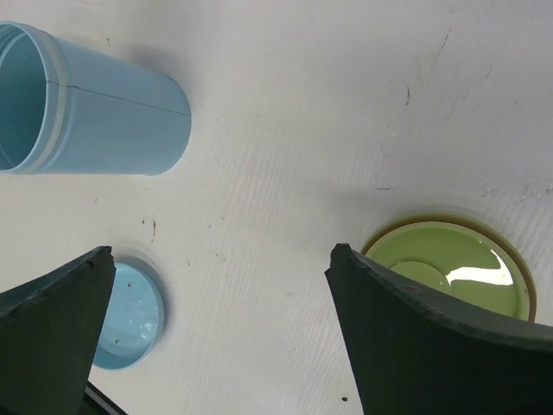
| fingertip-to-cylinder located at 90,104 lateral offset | Left 9.1cm. |
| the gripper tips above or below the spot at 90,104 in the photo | Below. |
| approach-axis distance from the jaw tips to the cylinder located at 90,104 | 14.0cm. |
